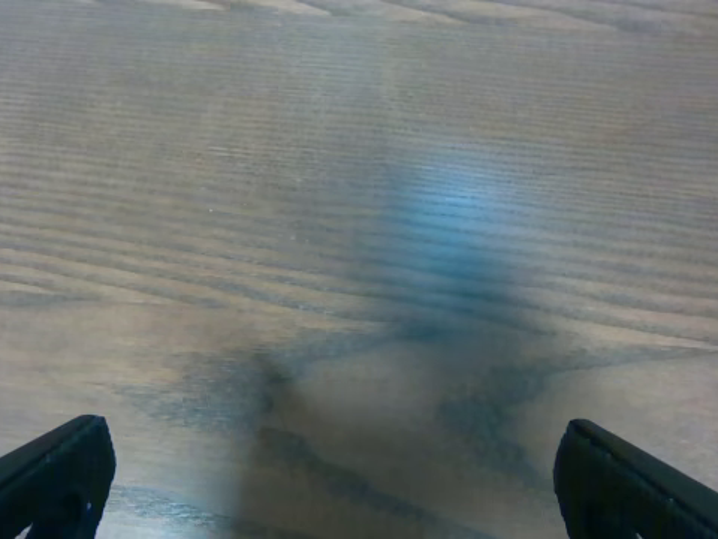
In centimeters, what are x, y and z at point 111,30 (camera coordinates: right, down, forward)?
(-13.6, -13.1, 25.8)

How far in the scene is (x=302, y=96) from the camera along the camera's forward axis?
9.50 inches

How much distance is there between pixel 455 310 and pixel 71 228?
16.7cm

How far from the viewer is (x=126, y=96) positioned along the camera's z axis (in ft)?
0.777

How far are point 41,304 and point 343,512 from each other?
5.62 inches

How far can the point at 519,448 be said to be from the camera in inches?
6.84

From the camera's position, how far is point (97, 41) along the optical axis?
254mm

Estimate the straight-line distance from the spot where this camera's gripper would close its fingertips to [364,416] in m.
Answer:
0.083

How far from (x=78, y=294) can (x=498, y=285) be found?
0.171 metres

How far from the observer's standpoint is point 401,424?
175 mm

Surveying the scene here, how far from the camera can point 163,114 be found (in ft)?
0.765

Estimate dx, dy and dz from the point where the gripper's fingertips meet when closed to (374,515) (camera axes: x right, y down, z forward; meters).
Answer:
(0.012, 0.048, 0.067)

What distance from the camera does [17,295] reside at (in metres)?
0.189

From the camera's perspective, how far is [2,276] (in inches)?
7.57

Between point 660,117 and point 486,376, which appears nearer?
point 486,376

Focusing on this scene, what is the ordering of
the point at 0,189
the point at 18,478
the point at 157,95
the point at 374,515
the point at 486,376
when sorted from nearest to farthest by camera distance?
the point at 18,478, the point at 374,515, the point at 486,376, the point at 0,189, the point at 157,95

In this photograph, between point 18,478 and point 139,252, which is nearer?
point 18,478

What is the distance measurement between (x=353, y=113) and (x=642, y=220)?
13.9 centimetres

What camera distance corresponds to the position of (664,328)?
0.196 meters

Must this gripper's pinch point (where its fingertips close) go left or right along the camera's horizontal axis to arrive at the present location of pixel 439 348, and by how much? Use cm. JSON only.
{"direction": "right", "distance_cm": 3.7}

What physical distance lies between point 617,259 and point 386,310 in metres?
0.100

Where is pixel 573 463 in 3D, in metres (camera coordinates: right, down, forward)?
(0.040, 0.036, 0.092)

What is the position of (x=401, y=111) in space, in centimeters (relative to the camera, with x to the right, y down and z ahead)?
(2.1, -7.7, 23.9)

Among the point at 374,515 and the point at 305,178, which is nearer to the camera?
the point at 374,515

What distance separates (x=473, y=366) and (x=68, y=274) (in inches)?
6.59

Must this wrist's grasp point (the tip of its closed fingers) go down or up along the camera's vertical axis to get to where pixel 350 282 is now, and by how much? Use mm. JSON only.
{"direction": "up", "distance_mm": 29}

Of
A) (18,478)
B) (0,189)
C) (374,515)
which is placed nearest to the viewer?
(18,478)
